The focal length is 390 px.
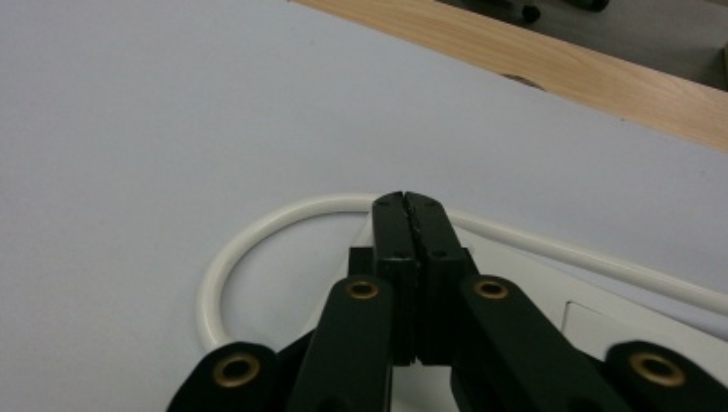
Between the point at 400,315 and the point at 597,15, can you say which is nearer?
the point at 400,315

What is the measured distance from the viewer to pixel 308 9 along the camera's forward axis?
23.7cm

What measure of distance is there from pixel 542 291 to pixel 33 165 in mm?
191

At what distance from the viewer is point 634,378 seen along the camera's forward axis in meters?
0.06

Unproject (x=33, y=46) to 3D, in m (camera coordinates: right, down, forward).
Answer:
(-0.168, -0.081, 0.199)

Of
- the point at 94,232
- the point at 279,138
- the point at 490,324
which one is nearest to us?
the point at 490,324

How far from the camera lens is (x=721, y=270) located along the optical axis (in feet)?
0.48

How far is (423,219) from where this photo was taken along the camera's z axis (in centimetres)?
9.3

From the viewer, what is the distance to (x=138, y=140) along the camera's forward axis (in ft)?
0.55

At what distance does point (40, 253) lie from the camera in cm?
13.4

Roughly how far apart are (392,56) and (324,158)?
8.4 cm

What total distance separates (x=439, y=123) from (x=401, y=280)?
0.12m

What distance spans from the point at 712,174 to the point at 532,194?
0.09 meters

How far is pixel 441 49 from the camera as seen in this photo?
0.858 ft

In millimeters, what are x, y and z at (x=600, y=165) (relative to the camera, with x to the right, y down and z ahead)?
(108, -19, 176)

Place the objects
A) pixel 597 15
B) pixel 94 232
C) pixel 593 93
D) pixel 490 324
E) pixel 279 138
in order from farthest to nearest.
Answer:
pixel 597 15
pixel 593 93
pixel 279 138
pixel 94 232
pixel 490 324

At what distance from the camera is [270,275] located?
134 millimetres

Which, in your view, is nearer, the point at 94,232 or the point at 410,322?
the point at 410,322

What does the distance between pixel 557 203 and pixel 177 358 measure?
15.1cm

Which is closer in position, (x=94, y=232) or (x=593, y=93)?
(x=94, y=232)

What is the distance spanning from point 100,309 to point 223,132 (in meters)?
0.08

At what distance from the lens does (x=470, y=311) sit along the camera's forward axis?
66 millimetres

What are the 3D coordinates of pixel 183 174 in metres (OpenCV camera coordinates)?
(-0.073, -0.013, 0.158)
